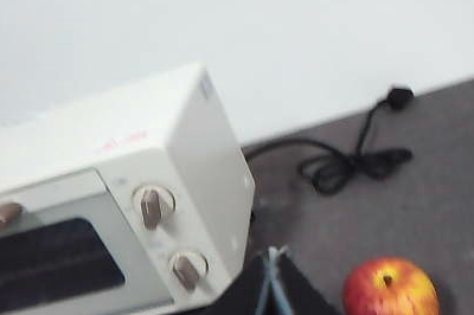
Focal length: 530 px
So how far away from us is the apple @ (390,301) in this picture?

roughly 40.7 centimeters

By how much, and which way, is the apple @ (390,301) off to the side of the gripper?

9.0 centimeters to the right

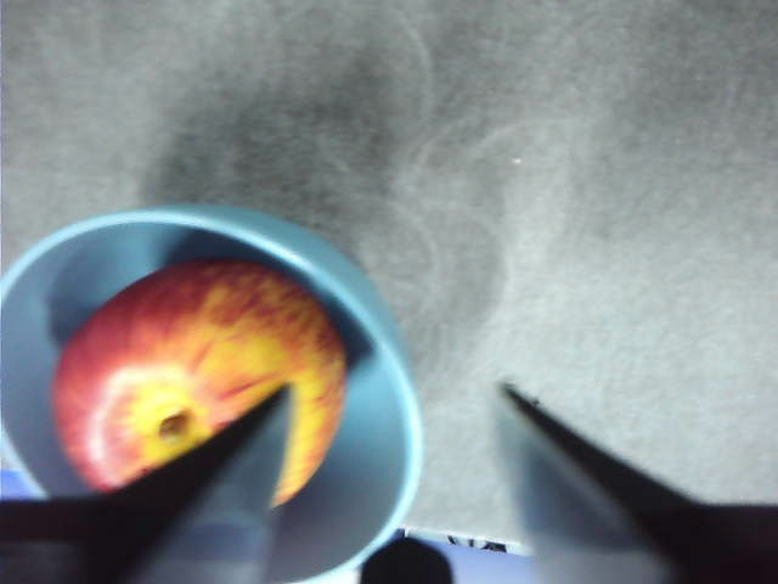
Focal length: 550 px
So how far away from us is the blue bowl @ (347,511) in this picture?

roughly 8.6 centimeters

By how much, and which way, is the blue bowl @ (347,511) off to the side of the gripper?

0.8 centimeters to the left

